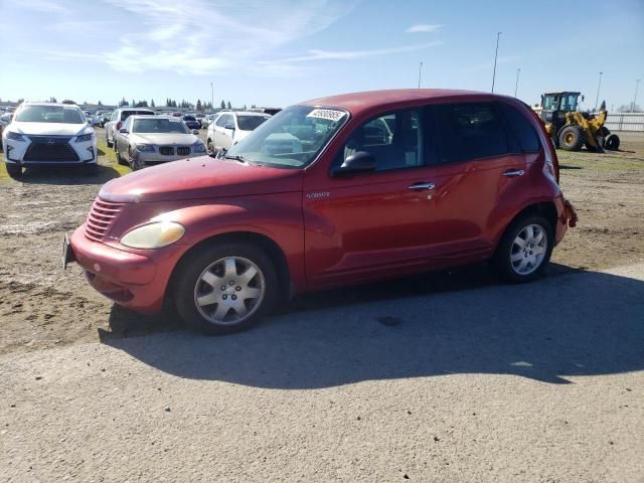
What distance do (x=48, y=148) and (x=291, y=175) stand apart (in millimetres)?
10114

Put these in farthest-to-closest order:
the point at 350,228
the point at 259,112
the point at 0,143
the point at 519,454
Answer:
the point at 0,143 → the point at 259,112 → the point at 350,228 → the point at 519,454

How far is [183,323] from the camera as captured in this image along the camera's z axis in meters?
4.37

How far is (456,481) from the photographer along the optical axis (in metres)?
2.55

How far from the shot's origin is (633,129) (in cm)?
6444

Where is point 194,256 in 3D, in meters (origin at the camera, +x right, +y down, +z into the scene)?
(-0.95, 0.11, 3.95)

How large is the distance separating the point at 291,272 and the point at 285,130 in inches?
59.3

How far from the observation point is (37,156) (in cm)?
1219

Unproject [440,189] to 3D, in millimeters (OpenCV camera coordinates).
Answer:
(1081, -474, 4855)

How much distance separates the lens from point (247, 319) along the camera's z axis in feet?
13.8

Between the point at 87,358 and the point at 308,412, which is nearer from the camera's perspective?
the point at 308,412

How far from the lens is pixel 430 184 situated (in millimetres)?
4793

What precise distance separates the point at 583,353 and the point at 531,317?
0.72 metres

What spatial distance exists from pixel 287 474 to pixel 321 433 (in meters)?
0.38

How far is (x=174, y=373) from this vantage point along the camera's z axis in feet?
11.6

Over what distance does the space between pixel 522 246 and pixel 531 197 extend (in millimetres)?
516

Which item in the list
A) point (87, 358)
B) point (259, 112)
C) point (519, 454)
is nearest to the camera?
point (519, 454)

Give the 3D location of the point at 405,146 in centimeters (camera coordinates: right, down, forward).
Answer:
(75, -86, 480)

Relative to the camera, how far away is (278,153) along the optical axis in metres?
4.73

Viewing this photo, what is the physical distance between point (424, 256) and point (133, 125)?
1159cm

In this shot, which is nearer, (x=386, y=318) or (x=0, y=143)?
(x=386, y=318)

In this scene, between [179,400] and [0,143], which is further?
[0,143]

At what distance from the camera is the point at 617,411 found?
323 cm
